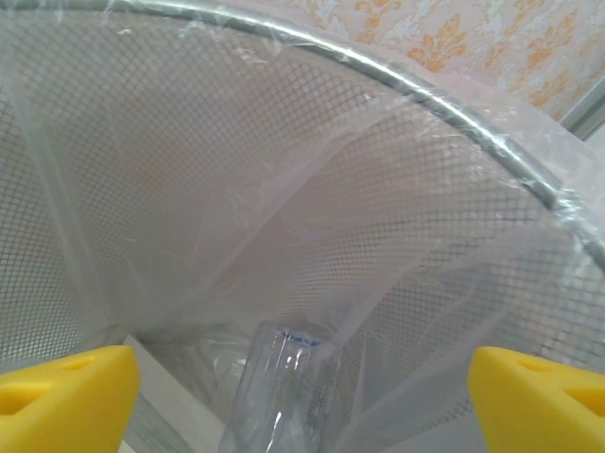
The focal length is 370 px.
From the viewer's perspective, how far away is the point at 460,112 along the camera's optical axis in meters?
0.123

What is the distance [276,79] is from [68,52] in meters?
0.072

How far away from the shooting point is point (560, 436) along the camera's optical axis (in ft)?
0.209

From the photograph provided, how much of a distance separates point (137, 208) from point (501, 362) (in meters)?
0.172

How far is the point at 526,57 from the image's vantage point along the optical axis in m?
0.333

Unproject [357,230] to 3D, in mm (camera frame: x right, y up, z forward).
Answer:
(27, -2, 171)

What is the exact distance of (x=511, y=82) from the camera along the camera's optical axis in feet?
1.172

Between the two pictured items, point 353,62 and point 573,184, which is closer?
point 573,184

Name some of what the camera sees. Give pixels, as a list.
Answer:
- round mesh bin (454,104)
- clear bottle (281,392)

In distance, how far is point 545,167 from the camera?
0.369 feet

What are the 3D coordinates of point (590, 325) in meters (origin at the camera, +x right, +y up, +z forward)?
(0.081, -0.027, 0.103)

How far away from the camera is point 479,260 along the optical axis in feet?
0.434

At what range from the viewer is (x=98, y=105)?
0.143 meters

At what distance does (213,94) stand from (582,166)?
0.130m

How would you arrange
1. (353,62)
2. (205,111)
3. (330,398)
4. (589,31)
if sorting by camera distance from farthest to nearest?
1. (589,31)
2. (330,398)
3. (205,111)
4. (353,62)

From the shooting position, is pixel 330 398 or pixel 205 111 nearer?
pixel 205 111

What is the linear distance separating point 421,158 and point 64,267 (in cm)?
19.0

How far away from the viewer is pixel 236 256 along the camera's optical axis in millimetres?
220
